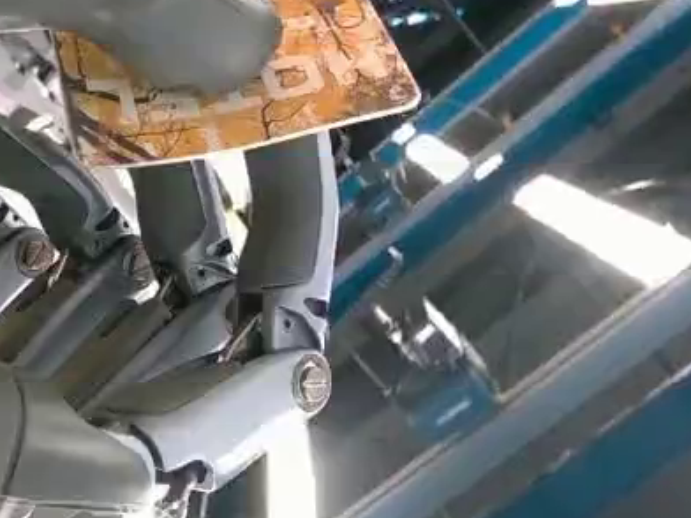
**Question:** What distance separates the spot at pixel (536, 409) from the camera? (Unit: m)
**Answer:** About 2.563 m.

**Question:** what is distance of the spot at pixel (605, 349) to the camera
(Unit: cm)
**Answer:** About 252.2 cm.

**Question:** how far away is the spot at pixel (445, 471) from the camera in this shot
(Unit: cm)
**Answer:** About 260.5 cm.

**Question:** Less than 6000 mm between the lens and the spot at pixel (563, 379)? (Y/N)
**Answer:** Y.

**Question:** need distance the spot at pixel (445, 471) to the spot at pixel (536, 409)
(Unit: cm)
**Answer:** About 36.1 cm.

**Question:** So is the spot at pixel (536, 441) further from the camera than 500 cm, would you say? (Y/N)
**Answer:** N.

